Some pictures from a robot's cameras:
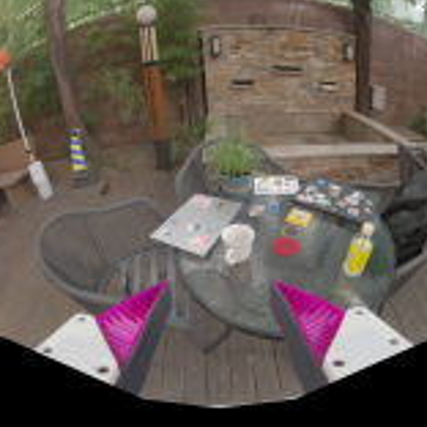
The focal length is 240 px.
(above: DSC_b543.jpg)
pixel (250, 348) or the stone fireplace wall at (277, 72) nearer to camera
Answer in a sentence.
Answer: That would be pixel (250, 348).
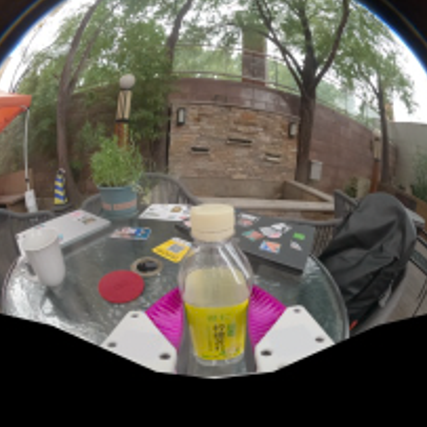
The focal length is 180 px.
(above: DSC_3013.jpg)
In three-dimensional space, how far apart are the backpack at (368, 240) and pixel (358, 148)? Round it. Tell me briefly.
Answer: Straight line: 508 centimeters.
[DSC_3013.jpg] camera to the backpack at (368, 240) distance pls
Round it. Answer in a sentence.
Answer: I'd say 38 centimeters.
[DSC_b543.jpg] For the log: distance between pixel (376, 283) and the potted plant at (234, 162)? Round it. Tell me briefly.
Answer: Somewhere around 68 centimeters.
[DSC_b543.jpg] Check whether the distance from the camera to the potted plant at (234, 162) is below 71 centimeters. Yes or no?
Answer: no
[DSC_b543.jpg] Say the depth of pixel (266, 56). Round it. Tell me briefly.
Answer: Around 291 centimeters.
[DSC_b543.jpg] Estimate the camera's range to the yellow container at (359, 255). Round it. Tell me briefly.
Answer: Somewhere near 56 centimeters.
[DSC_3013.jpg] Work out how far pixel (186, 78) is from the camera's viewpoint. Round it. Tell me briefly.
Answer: Depth: 280 centimeters.
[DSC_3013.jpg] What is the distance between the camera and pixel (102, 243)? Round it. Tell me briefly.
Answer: Approximately 40 centimeters.
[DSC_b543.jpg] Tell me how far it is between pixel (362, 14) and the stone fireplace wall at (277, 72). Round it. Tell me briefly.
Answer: Roughly 197 centimeters.
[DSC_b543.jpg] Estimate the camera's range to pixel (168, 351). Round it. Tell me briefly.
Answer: 126 centimeters.
